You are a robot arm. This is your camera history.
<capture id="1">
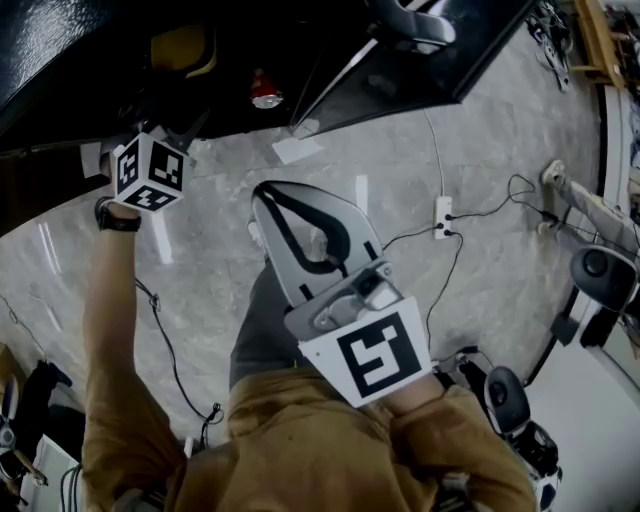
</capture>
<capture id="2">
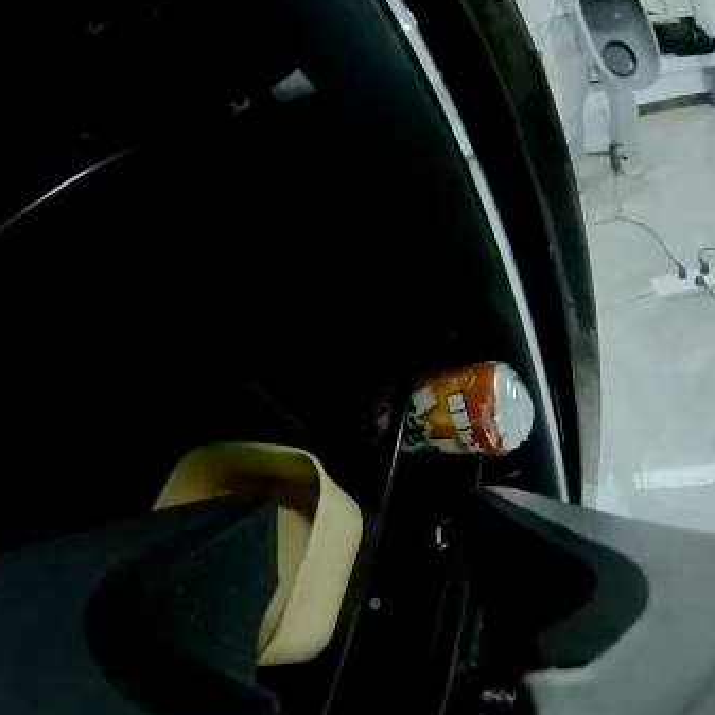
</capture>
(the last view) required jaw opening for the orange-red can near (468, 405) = 6 centimeters
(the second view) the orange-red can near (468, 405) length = 8 centimeters
